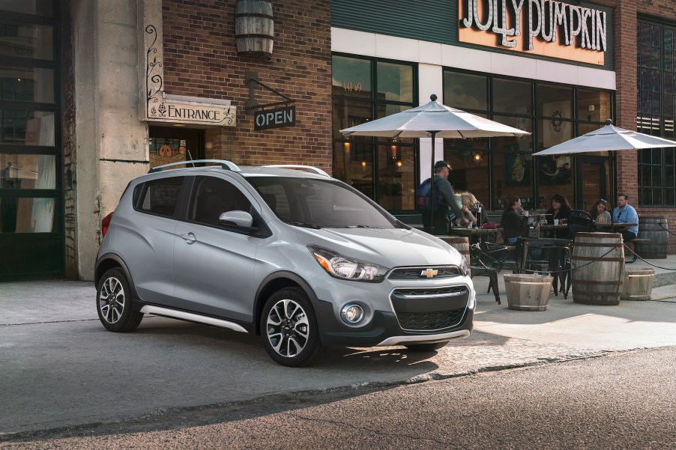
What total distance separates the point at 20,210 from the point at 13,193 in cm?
29

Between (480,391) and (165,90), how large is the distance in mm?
9020

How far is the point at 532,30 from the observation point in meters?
19.1

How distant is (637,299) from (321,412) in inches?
323

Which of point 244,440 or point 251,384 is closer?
point 244,440

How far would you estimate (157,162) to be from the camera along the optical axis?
14.0 meters

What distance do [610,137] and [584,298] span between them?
11.0 ft

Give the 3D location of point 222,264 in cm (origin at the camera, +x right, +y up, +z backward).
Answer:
(-101, -35, -722)

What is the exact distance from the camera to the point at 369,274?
648 centimetres

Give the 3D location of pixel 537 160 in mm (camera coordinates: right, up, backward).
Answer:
(4740, 1530, -19594)

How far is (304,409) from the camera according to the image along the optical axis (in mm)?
5473

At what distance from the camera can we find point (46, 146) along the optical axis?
44.3ft

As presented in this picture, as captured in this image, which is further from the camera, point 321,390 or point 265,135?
point 265,135

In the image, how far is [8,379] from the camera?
6.18 meters

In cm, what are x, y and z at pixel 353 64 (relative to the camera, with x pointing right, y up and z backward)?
(30, 314, -1614)

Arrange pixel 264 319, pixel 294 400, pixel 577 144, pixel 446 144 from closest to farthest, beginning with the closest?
pixel 294 400 → pixel 264 319 → pixel 577 144 → pixel 446 144

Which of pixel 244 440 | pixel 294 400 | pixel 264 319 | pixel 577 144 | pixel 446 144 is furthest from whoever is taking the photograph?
pixel 446 144

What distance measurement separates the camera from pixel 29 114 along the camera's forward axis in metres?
13.3

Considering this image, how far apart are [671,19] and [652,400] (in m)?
19.6

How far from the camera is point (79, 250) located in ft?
43.1

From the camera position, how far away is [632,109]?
21656mm

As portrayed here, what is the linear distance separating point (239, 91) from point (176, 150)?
150cm

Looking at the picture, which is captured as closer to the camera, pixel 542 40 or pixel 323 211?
pixel 323 211
